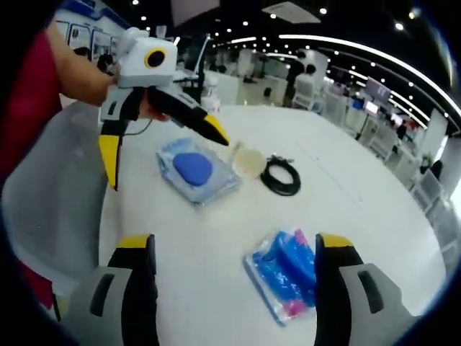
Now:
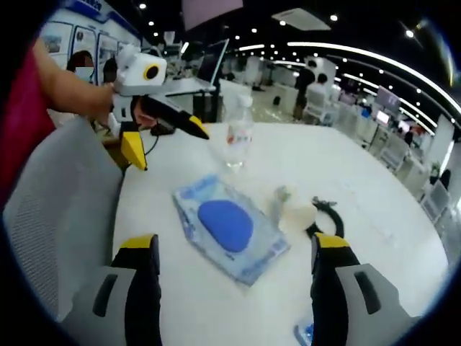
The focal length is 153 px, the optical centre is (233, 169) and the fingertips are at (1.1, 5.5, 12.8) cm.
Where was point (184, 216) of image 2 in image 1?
[162, 163]
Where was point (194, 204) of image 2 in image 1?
[170, 155]
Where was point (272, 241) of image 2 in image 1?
[226, 179]
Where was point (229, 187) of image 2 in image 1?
[199, 145]
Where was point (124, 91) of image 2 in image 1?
[123, 82]
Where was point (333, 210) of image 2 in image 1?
[290, 165]
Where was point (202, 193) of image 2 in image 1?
[177, 148]
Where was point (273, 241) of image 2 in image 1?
[227, 178]
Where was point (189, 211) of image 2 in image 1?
[166, 160]
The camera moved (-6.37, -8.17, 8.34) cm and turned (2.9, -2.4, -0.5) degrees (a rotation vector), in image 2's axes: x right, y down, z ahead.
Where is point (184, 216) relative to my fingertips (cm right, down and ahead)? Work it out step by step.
In image 1: (162, 163)
Lens distortion: too large to triangulate
Estimated depth: about 24.9 cm
Right of the camera: about -8.5 cm
Down from the camera: about 8.2 cm
Offset = (right, down, depth) - fingertips = (-8.5, 8.2, 24.9) - (1.1, 5.5, 12.8) = (-9.6, 2.7, 12.1) cm
If I closed now, would that point be between the fingertips? no
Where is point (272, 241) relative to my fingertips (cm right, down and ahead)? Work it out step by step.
In image 1: (226, 179)
Lens distortion: too large to triangulate
Estimated depth: about 22.1 cm
Right of the camera: about 6.3 cm
Down from the camera: about 11.6 cm
Offset = (right, down, depth) - fingertips = (6.3, 11.6, 22.1) - (1.1, 5.5, 12.8) = (5.2, 6.1, 9.3) cm
If I closed now, would that point be between the fingertips? no
